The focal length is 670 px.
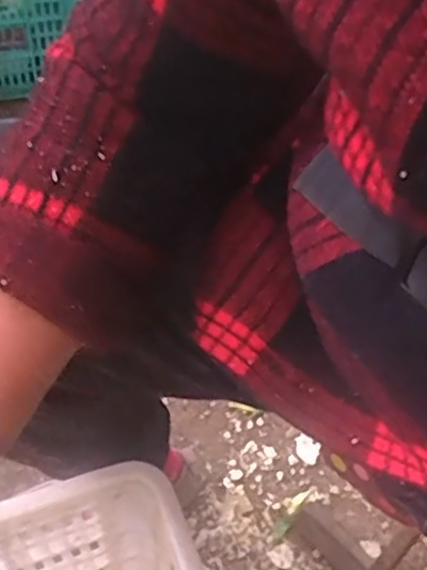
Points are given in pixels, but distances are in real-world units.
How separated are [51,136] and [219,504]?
563 mm

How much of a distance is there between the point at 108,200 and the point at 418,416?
6.75 inches

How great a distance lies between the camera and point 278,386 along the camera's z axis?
14.04 inches

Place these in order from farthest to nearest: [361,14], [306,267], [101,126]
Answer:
[101,126]
[306,267]
[361,14]

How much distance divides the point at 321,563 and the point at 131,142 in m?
0.58

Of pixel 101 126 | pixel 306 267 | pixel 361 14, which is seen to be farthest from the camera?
pixel 101 126

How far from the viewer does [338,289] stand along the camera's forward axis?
273mm

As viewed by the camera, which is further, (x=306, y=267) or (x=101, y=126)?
(x=101, y=126)

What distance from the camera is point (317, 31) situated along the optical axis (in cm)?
18.8

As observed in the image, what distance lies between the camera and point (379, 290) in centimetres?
25.6

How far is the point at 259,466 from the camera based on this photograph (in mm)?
808

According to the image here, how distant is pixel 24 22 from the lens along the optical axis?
119.7cm

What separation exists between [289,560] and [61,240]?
55.3 centimetres

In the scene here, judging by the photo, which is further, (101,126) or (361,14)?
(101,126)

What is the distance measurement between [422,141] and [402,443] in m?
0.18

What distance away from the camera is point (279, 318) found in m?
0.37

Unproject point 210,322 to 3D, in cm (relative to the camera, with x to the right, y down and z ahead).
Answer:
(-0.2, 2.1, 36.7)

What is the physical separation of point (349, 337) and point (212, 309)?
0.11 metres

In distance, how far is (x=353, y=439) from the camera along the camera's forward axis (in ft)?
1.13

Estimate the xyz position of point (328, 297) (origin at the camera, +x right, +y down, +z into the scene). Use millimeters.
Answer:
(48, 5, 281)

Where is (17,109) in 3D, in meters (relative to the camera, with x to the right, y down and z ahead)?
(-0.396, -0.355, 1.317)

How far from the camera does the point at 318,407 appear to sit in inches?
13.91
